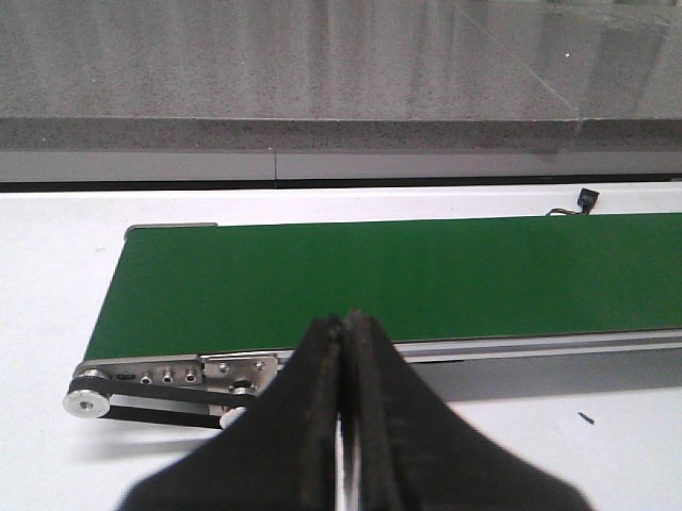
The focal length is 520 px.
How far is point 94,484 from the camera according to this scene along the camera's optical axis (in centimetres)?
35.1

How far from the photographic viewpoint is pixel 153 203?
2.037 feet

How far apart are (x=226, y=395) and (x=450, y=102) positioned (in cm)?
47.0

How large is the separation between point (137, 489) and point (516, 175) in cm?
70.2

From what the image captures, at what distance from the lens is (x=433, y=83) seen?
28.42 inches

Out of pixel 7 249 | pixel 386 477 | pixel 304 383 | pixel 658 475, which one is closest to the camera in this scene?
pixel 386 477

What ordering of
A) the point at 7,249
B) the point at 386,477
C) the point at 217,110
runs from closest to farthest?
the point at 386,477 → the point at 7,249 → the point at 217,110

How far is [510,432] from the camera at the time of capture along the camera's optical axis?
40.1cm

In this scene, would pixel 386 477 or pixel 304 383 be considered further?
pixel 304 383

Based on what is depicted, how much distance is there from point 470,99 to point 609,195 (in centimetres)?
22.1

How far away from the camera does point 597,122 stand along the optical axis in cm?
65.1

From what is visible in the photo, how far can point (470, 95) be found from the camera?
27.23 inches

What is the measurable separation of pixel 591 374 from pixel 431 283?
0.534 ft

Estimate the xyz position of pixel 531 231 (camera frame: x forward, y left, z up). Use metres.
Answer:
(0.492, -0.178, 0.000)

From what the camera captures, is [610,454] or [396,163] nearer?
[610,454]

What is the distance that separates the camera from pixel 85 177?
0.633 meters

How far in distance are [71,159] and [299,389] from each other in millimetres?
626

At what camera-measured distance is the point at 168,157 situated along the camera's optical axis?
62.8 cm

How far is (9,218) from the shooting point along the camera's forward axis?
582 mm

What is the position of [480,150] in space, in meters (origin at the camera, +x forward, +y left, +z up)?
(0.661, -0.174, 0.103)

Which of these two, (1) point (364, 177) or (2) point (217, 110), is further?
(1) point (364, 177)

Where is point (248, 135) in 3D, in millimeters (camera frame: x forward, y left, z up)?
(611, 109, 113)

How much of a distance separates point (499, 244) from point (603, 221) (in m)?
0.119
